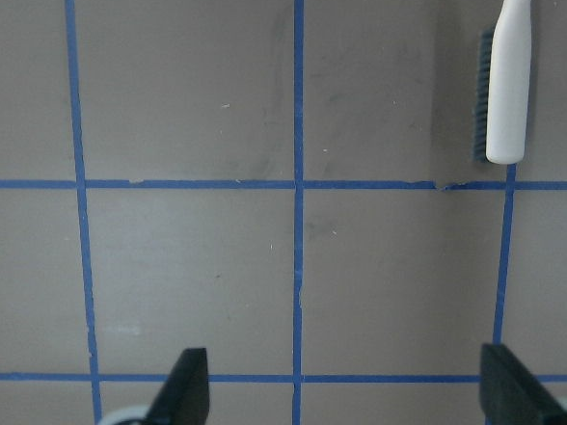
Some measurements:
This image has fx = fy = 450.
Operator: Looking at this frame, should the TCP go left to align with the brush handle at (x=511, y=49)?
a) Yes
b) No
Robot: b) No
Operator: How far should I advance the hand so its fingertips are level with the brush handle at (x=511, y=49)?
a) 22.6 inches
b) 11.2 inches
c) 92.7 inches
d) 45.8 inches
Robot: b) 11.2 inches
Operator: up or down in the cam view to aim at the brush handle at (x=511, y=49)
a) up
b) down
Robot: a) up
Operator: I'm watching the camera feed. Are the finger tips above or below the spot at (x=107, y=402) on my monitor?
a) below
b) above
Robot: b) above
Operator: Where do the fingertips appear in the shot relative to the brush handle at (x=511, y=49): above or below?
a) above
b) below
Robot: b) below
